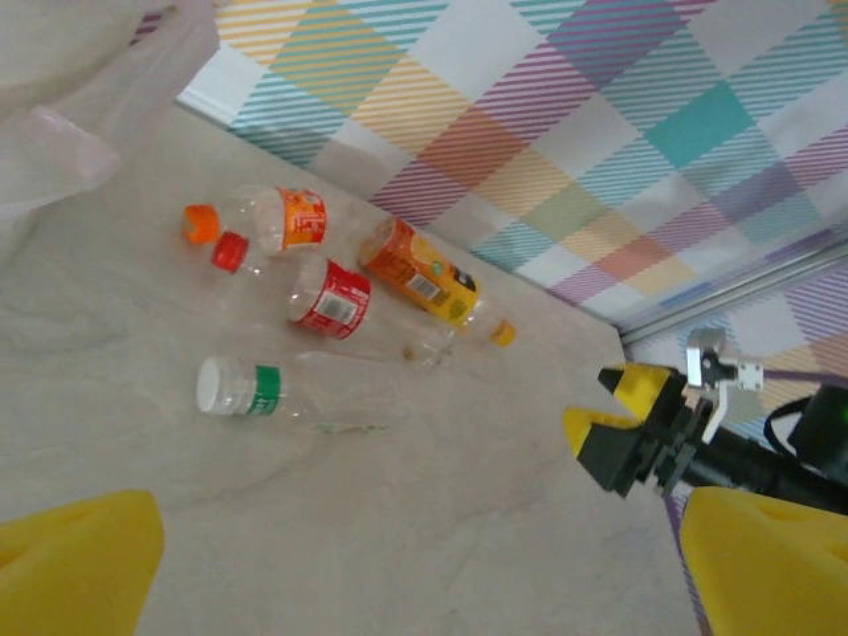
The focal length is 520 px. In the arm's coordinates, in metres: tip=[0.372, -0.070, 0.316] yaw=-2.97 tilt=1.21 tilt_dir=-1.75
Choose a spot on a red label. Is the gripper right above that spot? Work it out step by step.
Red label: at (337, 312)
Going straight down, the gripper lands at: (43, 633)
Gap right in the image: about 0.120 m
Gap up in the image: about 0.234 m
Image right, in the arm's axes = (cos(yaw), sin(yaw)) = (cos(-2.97), sin(-2.97)) = (-0.985, -0.171)
Image up, in the arm's axes = (-sin(yaw), cos(yaw)) = (0.171, -0.985)
Move = gap right * image right + gap up * image up = 0.120 * (-0.985, -0.171) + 0.234 * (0.171, -0.985) = (-0.078, -0.251) m
New position = tip + move = (0.372, -0.070) + (-0.078, -0.251) = (0.294, -0.321) m
Length of the move = sqrt((-0.078)^2 + (-0.251)^2) = 0.263 m
Lined up (within 0.02 m)? 0.263 >= 0.02, so no
